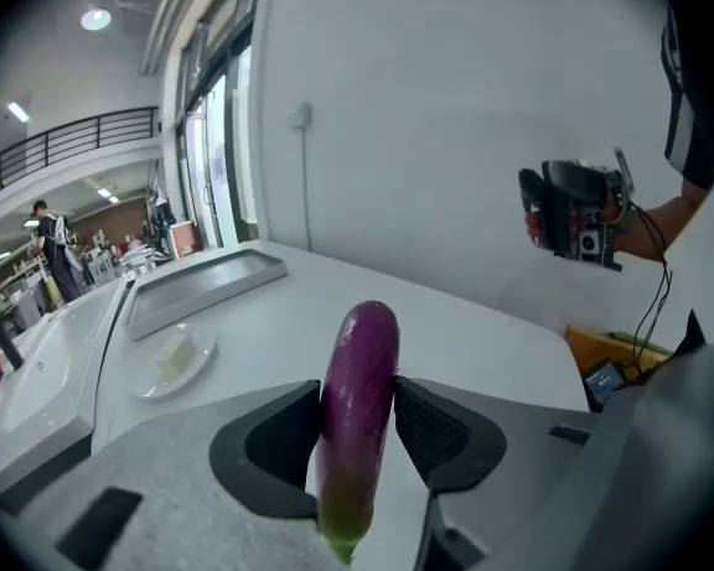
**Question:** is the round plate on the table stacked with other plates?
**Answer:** no, it's on its own

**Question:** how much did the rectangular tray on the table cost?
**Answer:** i can't tell the price of the tray from a photo.

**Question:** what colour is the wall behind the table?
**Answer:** the wall is white.

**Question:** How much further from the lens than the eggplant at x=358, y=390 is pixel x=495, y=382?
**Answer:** 4.1 in.

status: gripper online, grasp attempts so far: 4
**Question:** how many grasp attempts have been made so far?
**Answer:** there have been 4 grasp attempts so far.

